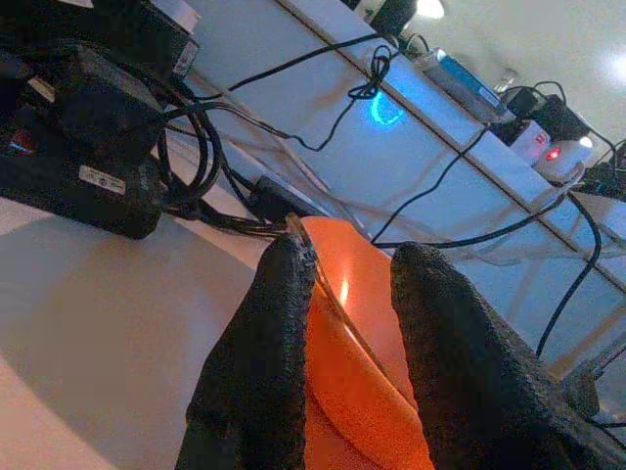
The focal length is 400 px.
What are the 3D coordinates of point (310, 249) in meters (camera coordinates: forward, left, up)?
(0.101, 0.001, -0.003)

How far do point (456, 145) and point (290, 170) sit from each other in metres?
0.203

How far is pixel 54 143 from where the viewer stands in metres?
0.198

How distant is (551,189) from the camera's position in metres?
0.487

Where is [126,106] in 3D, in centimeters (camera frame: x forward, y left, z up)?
(19.3, 9.3, 6.4)

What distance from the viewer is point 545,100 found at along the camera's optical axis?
53.3 cm

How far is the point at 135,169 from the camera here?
234mm

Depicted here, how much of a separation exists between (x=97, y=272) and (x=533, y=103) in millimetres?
561

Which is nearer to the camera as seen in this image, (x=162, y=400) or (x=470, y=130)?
(x=162, y=400)

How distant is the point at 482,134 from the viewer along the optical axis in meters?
0.462

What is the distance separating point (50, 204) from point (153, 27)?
23.2cm

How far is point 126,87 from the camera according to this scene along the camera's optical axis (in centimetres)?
19.5

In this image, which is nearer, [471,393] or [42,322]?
[471,393]

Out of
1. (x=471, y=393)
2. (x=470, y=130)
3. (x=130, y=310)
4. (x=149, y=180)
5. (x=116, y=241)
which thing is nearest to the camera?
(x=471, y=393)

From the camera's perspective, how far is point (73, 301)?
0.500 ft

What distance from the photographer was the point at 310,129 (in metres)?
0.466

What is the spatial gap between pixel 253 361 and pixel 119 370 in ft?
0.342

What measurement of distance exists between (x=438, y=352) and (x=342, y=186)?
0.431m

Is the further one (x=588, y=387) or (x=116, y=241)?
(x=588, y=387)

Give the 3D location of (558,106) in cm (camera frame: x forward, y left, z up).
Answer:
(52.7, -32.6, 17.6)

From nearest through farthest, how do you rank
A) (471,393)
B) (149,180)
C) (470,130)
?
1. (471,393)
2. (149,180)
3. (470,130)

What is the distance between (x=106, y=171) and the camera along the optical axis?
0.211m

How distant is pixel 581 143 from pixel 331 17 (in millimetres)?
362
